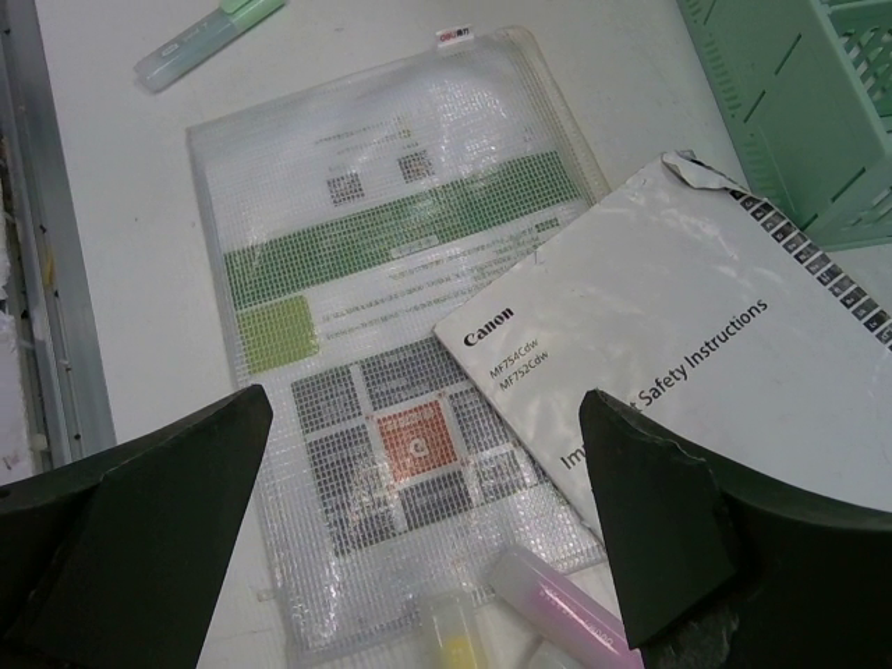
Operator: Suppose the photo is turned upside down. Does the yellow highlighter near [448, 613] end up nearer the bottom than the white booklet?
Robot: no
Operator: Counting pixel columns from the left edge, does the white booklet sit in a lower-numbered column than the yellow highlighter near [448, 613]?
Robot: no
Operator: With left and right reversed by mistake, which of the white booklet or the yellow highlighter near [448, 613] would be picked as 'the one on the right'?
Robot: the yellow highlighter
